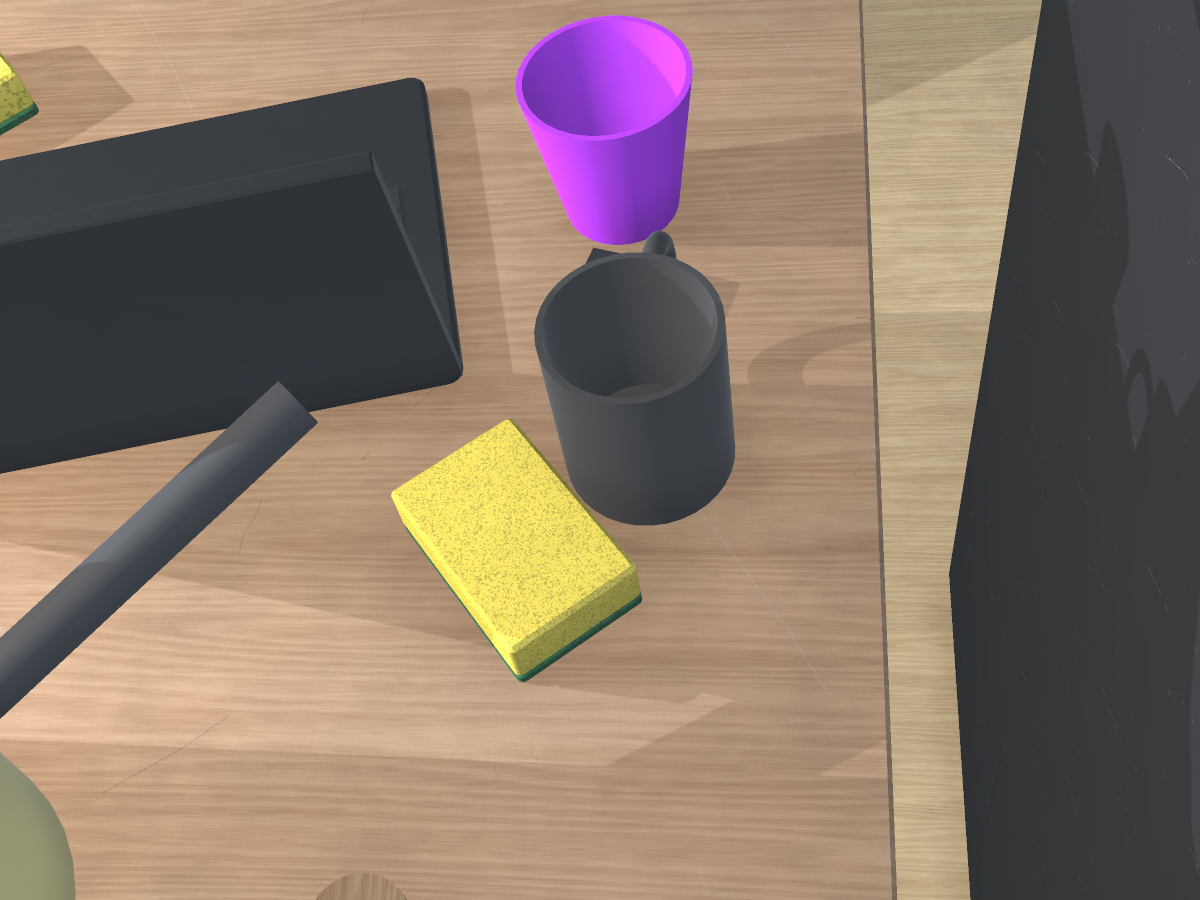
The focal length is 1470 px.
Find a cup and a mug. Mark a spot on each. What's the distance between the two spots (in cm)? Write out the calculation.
Cup: pixel (610, 98), depth ≈ 73.2 cm
Mug: pixel (638, 352), depth ≈ 65.9 cm
Offset across the image ≈ 13.2 cm
Depth offset = 73.2 - 65.9 = 7.3 cm
Straight-line distance = √(offset across the image² + depth offset²) = √(13.2² + 7.3²) = 15.1 cm
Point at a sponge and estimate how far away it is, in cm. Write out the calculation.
Position in the image: (518, 549)
Opposite edges: (451, 454), (588, 638)
Apparent span = √((588 - 451)² + (638 - 454)²) = 229 px
True span ≈ 10.1 cm
Depth = focal length × true span / apparent span = 1470 × 10.1 / 229 = 64.8 cm
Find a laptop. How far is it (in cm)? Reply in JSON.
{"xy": [222, 273], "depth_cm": 56.2}
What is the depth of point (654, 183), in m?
0.696
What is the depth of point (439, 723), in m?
0.602
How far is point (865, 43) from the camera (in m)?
2.062
